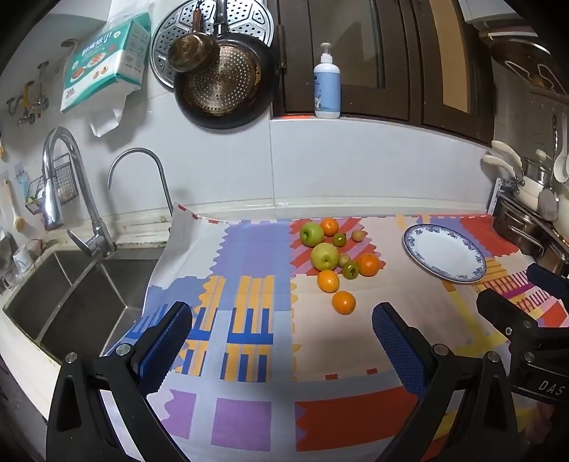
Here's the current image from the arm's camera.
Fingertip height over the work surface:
15 cm
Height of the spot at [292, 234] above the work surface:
0 cm
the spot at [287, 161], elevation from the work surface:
15 cm
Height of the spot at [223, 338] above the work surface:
0 cm
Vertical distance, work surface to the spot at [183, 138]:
23 cm
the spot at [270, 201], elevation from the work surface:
5 cm
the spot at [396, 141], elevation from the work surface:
21 cm
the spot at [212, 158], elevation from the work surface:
17 cm
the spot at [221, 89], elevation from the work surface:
32 cm
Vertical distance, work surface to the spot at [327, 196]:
6 cm
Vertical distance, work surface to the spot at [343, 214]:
2 cm
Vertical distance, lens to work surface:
25 cm
